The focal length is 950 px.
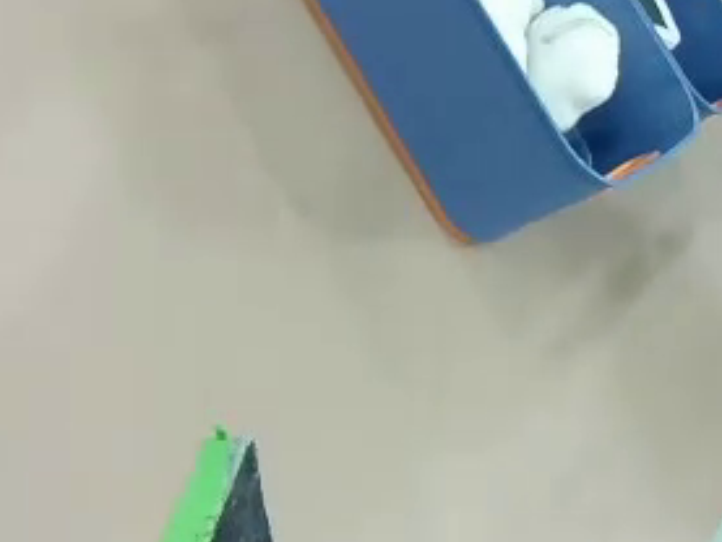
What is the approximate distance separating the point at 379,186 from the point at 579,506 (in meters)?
0.206

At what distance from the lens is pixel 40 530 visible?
30.9 cm

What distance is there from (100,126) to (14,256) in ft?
0.258

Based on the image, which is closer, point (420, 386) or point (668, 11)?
point (420, 386)

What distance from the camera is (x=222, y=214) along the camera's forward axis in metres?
0.420

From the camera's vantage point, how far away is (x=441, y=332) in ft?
1.587

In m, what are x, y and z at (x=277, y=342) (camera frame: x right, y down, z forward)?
(-0.037, 0.031, 0.412)

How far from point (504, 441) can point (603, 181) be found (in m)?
0.143

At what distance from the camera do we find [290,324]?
0.421 metres

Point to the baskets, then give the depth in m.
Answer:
(439, 113), 0.490 m

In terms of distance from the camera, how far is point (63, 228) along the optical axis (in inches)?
14.30

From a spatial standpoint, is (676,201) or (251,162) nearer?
(251,162)

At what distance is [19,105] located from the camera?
14.60 inches

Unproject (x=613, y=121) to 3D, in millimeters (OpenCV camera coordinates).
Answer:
(174, -103, 632)

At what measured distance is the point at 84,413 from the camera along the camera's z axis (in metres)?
0.338

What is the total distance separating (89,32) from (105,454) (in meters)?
0.191

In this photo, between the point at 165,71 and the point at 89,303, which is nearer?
the point at 89,303

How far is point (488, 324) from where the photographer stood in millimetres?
511
